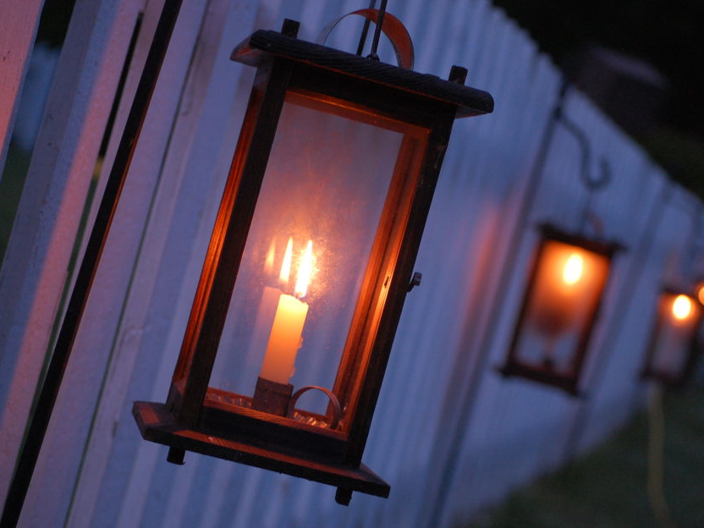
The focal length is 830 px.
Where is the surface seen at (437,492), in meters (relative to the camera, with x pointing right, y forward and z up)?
(0.37, 3.58, -0.99)

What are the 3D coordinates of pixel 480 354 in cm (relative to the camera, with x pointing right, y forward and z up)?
(57, 365, -40)

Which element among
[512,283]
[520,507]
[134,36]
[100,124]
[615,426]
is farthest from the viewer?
[615,426]

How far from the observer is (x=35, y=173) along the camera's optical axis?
155cm

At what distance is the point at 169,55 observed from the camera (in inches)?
66.0

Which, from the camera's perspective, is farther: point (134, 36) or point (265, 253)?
point (134, 36)

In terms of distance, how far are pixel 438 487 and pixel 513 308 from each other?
997 mm

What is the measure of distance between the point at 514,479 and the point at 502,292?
6.18ft

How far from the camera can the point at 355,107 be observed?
1.35m

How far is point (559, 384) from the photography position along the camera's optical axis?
3423 mm

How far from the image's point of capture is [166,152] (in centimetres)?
178

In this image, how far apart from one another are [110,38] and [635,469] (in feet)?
22.0

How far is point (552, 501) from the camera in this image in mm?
5363

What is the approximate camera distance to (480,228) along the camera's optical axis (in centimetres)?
330

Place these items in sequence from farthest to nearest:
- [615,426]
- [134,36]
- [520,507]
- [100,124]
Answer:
[615,426] > [520,507] > [134,36] > [100,124]

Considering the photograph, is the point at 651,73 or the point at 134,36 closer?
the point at 134,36

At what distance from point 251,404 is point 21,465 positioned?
37cm

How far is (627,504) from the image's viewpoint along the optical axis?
19.2ft

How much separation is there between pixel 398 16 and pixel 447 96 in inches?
38.3

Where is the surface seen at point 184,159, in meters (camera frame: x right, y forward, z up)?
(-0.36, 1.76, 0.22)

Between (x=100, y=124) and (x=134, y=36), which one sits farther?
(x=134, y=36)

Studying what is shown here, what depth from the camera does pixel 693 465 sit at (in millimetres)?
7929

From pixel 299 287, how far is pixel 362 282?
0.13 metres
